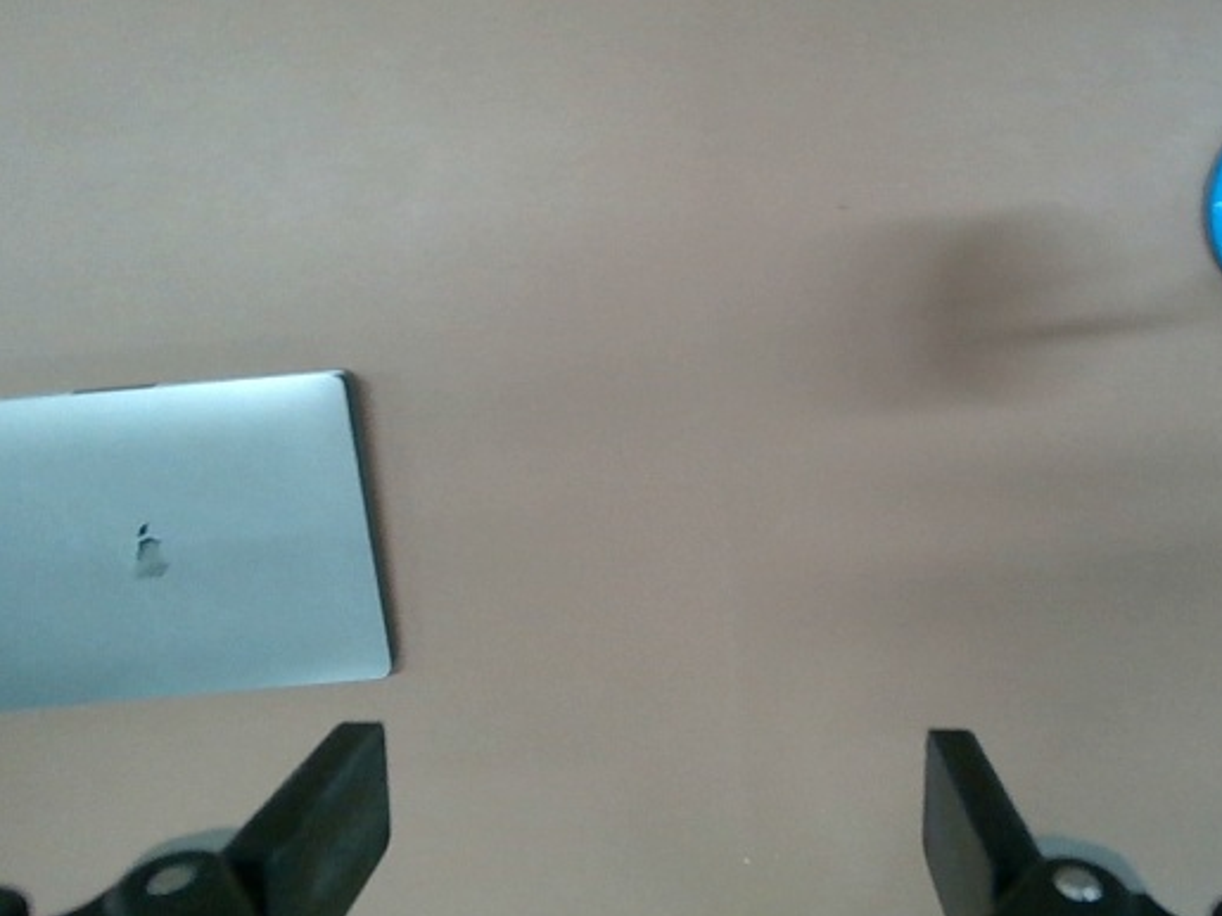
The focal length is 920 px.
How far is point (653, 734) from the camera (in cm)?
64.4
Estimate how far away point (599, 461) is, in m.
0.61
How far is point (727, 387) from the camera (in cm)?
60.6
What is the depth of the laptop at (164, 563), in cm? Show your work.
Actual size ≈ 20.9 cm
Edge pixels: (150, 388), (176, 693)
Size in the image = sqrt((176 - 150)^2 + (693 - 388)^2) = 306 px
Depth = focal length * actual size / size in the image = 920 * 20.9 / 306 = 62.8 cm
